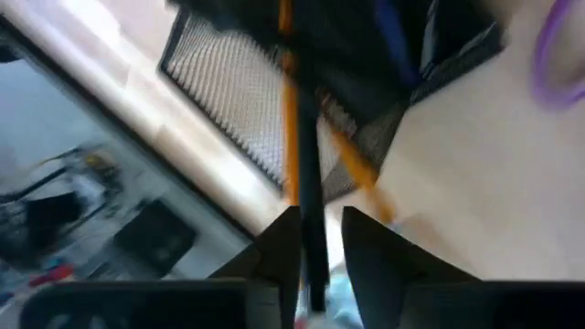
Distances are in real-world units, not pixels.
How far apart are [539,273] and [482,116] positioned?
0.145 metres

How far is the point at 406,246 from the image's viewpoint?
7.3 centimetres

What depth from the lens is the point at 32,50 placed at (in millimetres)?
369

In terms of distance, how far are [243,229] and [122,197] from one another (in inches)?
101.77

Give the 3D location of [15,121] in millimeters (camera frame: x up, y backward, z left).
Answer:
(449, -2853, 2726)

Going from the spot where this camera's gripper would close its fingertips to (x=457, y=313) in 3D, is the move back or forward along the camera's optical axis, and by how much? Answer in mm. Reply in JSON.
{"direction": "back", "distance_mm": 69}

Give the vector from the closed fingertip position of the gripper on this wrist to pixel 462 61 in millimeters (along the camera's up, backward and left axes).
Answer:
(71, -34, -71)

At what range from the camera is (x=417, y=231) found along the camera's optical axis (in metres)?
0.260

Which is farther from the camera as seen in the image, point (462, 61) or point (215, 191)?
point (215, 191)

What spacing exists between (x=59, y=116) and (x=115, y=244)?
1.177 m

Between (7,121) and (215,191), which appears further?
(7,121)

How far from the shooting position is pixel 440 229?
247 millimetres

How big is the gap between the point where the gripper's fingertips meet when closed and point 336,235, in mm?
219

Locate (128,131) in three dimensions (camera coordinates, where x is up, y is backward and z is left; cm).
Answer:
(4.7, -37.9, 21.5)

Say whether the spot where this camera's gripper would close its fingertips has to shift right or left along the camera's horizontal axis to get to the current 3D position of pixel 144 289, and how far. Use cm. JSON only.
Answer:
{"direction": "left", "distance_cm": 2.8}

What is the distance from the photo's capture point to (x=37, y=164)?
3.067 meters

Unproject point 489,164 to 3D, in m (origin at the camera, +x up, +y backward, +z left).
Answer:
(0.002, -0.195, -0.130)

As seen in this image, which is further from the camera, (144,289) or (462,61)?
(462,61)

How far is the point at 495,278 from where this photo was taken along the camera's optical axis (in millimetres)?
249

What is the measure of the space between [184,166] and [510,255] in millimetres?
353

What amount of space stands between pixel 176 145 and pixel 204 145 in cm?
4.9

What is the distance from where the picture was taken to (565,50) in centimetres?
14.5

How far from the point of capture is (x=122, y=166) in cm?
230.3

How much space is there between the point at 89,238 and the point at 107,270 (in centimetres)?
52.3

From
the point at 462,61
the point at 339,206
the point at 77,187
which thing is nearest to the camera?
the point at 462,61

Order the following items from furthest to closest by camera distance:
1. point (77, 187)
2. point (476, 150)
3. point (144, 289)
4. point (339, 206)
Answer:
1. point (77, 187)
2. point (339, 206)
3. point (476, 150)
4. point (144, 289)

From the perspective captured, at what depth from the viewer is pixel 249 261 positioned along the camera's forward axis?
0.064 m
